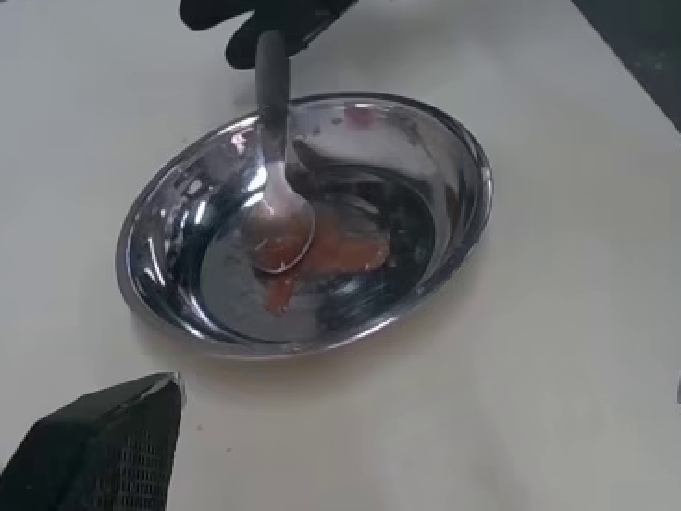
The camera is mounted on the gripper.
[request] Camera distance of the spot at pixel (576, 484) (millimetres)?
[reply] It's roughly 191 mm from the lens.
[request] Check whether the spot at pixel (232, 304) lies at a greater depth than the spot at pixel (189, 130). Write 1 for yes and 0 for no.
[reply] 0
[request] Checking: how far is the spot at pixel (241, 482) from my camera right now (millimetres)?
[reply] The depth is 217 mm.
